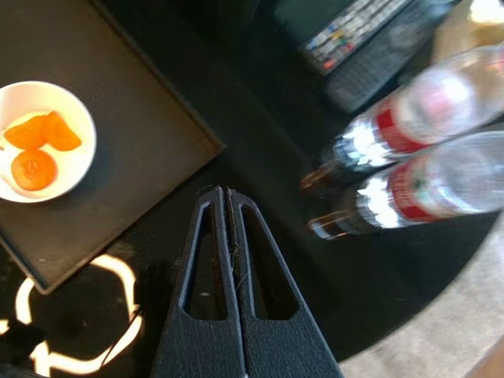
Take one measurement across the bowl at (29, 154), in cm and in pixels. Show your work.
Real size ≈ 12.1 cm
Opposite edges: (29, 81), (29, 202)
Apparent size = 202 − 81 = 121 px
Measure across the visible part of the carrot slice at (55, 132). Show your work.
Real size ≈ 4.3 cm
Opposite edges: (45, 119), (71, 150)
Apparent size = √((71 − 45)² + (150 − 119)²) = 40 px
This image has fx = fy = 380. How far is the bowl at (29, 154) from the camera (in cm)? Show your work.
Depth = focal length × real size / apparent size = 380 × 12.1 / 121 = 38.0 cm
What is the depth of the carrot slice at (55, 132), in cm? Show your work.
Depth = focal length × real size / apparent size = 380 × 4.3 / 40 = 40.9 cm
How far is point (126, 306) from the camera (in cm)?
40.0
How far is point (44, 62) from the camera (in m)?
0.427
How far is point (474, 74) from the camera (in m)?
0.306
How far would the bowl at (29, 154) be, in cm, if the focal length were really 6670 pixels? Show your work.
Depth = focal length × real size / apparent size = 6670 × 12.1 / 121 = 667.0 cm
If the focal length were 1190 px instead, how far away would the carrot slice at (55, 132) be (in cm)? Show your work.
Depth = focal length × real size / apparent size = 1190 × 4.3 / 40 = 127.9 cm
